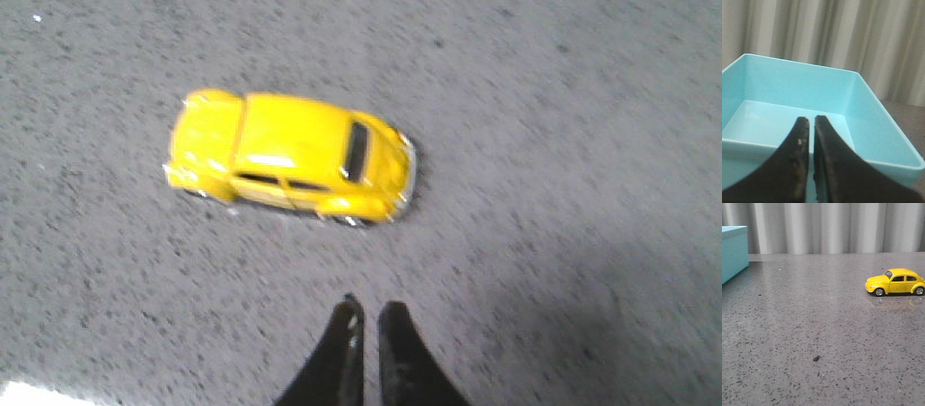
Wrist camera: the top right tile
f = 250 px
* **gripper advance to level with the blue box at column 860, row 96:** 299 mm.
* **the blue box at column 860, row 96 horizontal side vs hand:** Right.
